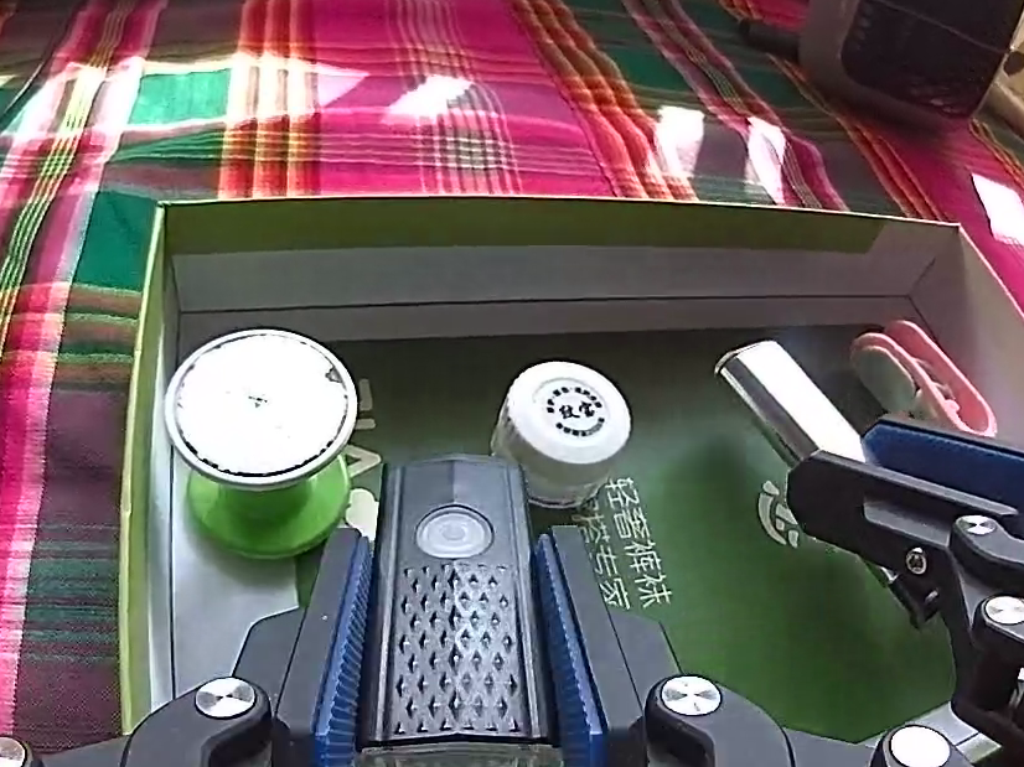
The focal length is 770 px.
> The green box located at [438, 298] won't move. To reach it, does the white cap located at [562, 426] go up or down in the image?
up
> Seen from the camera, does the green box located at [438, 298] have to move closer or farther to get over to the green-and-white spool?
closer
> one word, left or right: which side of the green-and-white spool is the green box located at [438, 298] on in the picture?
right
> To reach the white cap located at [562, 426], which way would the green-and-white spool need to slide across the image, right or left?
right
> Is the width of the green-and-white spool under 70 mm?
yes
